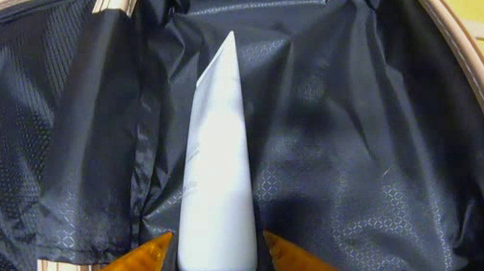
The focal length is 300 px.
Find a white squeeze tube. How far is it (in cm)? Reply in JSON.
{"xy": [216, 246], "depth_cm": 11.6}
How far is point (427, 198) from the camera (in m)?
0.14
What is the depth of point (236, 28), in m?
0.23
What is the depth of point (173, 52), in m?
0.22
